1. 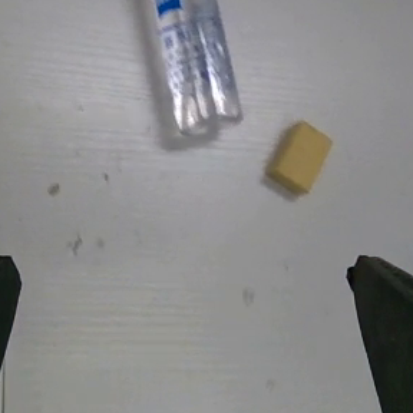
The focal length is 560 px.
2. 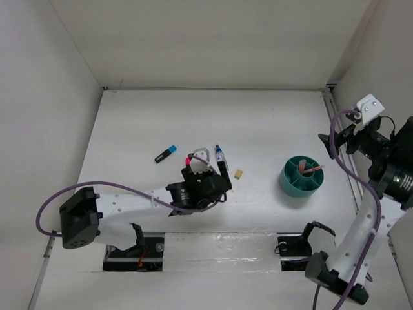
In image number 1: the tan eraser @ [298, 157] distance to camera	11.4 inches.
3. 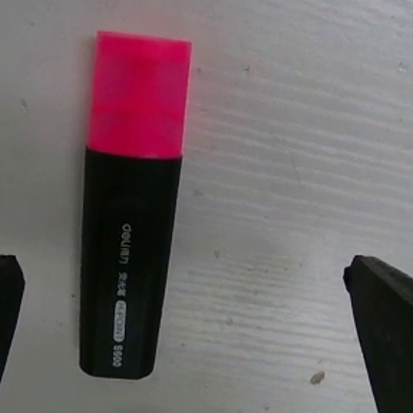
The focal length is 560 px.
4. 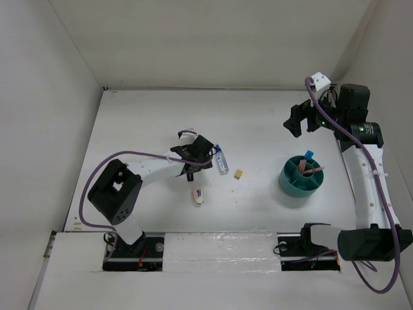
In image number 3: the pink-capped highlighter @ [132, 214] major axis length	4.1 inches.
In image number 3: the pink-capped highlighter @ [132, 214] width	1.1 inches.
